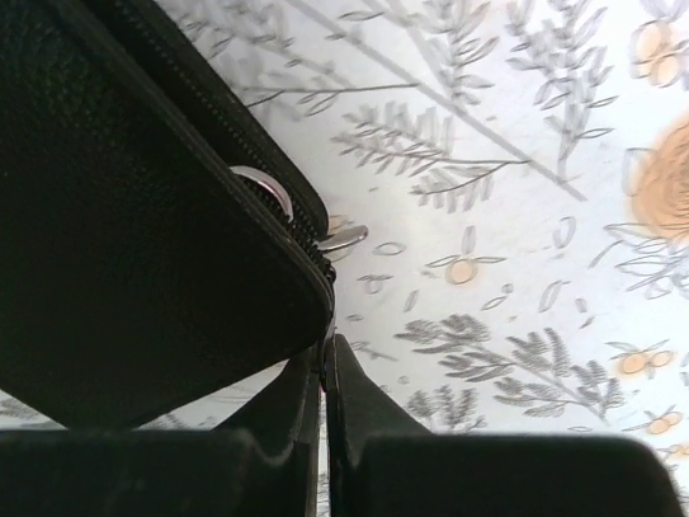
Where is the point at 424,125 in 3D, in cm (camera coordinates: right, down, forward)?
(2.1, -3.5, 13.3)

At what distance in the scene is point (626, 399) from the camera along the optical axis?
20.4cm

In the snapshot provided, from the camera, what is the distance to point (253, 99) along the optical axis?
12.4 cm

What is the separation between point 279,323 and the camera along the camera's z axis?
0.12 m

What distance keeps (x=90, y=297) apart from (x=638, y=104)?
0.15 m

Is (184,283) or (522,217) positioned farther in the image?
(522,217)

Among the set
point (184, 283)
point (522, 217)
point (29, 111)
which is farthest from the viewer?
point (522, 217)

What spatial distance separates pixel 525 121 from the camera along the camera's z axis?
0.14 m

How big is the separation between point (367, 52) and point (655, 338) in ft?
0.49

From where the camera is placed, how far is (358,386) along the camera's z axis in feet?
0.33

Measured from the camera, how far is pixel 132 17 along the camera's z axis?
96 millimetres

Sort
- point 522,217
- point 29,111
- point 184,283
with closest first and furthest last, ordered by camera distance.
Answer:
point 29,111
point 184,283
point 522,217

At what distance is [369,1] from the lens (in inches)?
4.58

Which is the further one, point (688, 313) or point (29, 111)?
point (688, 313)

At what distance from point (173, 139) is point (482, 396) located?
14.9 centimetres

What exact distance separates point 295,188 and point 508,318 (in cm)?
9.1

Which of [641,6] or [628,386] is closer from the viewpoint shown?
[641,6]

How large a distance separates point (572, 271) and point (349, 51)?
101 millimetres

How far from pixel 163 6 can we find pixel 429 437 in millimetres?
112

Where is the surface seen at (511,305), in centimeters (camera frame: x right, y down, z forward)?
(5.7, 1.6, 17.0)

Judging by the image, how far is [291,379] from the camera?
0.10 meters

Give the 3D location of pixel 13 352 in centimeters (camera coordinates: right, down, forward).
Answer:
(-9.1, 2.6, 13.2)

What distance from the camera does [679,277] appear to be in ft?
0.56
